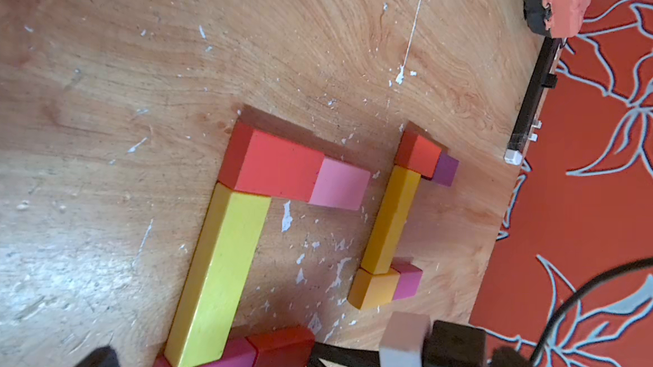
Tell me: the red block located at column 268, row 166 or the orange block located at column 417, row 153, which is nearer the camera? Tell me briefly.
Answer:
The red block, by the look of it.
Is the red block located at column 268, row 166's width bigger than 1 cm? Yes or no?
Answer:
yes
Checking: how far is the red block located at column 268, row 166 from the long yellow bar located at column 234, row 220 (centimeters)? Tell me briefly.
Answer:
Estimated: 3.0 cm.
